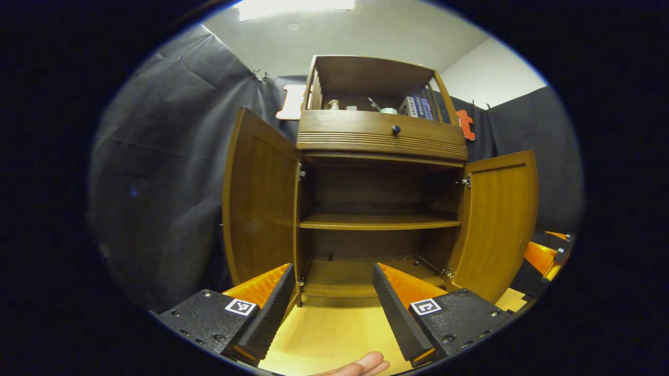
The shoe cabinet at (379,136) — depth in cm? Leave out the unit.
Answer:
42.9
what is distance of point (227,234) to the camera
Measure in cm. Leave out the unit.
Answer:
17.0
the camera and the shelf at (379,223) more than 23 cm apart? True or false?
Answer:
True
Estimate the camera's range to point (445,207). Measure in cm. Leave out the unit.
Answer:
53.6
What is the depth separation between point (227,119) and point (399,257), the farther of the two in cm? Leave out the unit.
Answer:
17.9
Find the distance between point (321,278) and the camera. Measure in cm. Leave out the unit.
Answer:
57.1
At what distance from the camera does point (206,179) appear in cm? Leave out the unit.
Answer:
50.8
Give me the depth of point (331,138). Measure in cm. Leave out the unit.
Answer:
43.0
